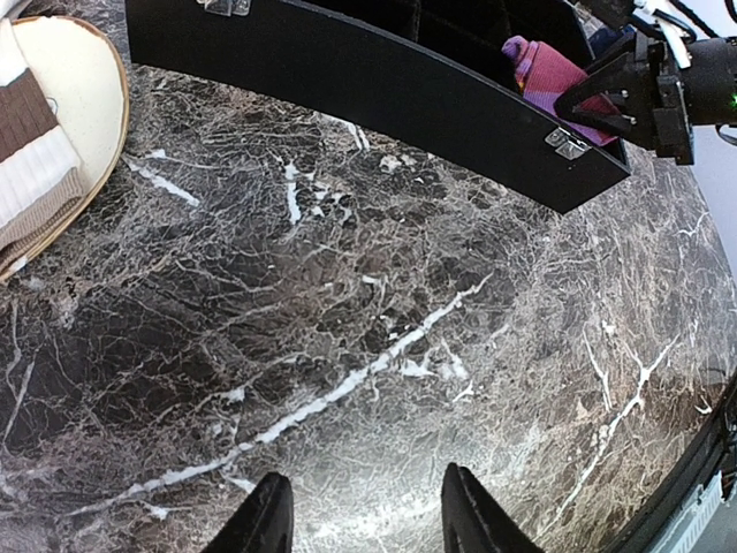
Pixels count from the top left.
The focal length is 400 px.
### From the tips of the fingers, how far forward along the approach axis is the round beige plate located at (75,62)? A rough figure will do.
15 cm

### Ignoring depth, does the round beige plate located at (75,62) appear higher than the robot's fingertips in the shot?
yes

